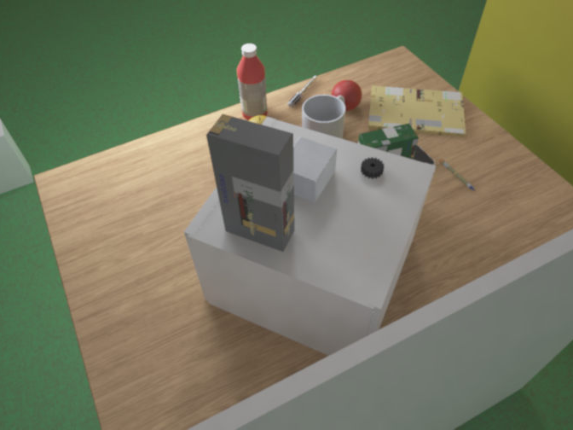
(1) Which is farther from the spot the photo was taken from, the mug at 324,113 or the box at 312,168?
a. the mug b. the box
Solution: a
(2) Tell me the distance between the bottle at 251,84 and the pen at 456,174.
a. 15.7 cm b. 47.2 cm c. 27.2 cm
Solution: b
(3) Need to know the nearer one: the surface at 391,121 or the surface at 490,37.
a. the surface at 490,37 b. the surface at 391,121
Solution: b
(4) Camera-to-bottle at 251,84 range?
a. 411.0 cm b. 105.7 cm c. 208.5 cm
Solution: b
